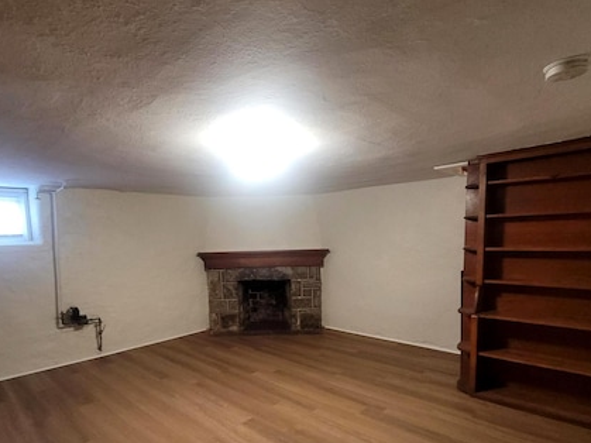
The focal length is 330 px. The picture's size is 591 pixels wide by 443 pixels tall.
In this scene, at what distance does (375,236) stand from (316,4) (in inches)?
140

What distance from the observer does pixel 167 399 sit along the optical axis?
2.45 m

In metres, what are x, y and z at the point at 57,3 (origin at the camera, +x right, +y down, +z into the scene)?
(-0.57, -0.51, 0.81)

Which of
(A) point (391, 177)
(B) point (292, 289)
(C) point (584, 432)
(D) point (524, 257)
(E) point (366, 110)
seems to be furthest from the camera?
(B) point (292, 289)

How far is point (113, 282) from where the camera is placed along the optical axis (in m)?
3.65

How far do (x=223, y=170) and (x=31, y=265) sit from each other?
7.46 feet

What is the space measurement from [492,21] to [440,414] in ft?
7.81

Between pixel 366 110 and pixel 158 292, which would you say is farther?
pixel 158 292

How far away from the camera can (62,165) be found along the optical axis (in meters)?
2.39

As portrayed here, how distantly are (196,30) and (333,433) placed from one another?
7.46ft

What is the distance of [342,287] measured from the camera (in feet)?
14.9

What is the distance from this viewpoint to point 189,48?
1.04m

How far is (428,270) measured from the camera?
3828 mm

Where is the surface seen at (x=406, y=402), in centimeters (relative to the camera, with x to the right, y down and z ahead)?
(85, 142, 250)

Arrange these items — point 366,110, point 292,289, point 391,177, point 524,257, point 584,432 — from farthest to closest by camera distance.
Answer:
1. point 292,289
2. point 391,177
3. point 524,257
4. point 584,432
5. point 366,110

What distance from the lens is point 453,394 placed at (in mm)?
2651

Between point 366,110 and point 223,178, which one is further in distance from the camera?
point 223,178

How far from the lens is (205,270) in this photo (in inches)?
179

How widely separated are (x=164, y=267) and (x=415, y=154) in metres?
3.19

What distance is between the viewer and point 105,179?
303 cm

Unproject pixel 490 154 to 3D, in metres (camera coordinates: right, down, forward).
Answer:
(1.44, -0.46, 2.78)

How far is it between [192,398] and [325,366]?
1354 mm
